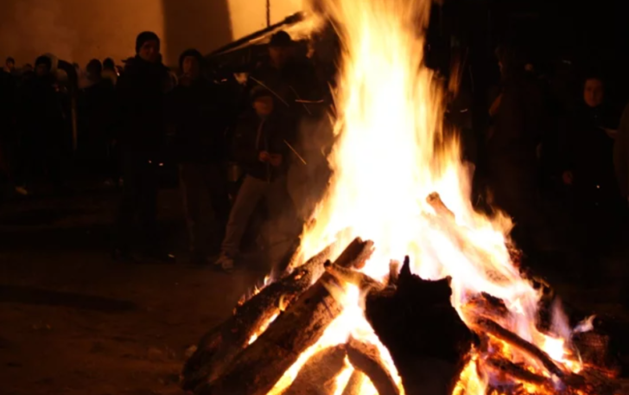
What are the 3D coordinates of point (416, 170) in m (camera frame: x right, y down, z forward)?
(0.76, -0.20, 7.52)

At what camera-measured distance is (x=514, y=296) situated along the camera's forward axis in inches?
266

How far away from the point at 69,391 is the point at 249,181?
3851 millimetres

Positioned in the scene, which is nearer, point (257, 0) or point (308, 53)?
point (308, 53)

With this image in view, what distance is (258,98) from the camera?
31.6ft

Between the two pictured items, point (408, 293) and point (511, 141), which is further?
point (511, 141)

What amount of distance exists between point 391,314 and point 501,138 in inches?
166

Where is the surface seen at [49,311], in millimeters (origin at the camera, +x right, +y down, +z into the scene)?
(-2185, 942, 8201)

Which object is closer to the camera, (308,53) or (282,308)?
(282,308)

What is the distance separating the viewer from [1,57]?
24028 mm

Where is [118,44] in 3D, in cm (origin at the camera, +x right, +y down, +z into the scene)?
(-464, -363, 2359)

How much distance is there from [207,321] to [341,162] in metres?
1.66

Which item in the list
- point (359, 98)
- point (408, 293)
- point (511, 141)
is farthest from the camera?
point (511, 141)

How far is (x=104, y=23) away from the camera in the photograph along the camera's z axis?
77.6 feet

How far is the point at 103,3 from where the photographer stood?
23.6m

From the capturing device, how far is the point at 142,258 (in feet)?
34.2

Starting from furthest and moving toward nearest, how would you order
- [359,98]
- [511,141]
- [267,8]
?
1. [267,8]
2. [511,141]
3. [359,98]

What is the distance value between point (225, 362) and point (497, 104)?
454 cm

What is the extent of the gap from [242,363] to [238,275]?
379 centimetres

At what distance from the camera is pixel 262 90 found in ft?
31.6

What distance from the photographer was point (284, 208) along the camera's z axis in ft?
32.0

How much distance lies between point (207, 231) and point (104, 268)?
1790mm

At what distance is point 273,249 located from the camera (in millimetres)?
10109
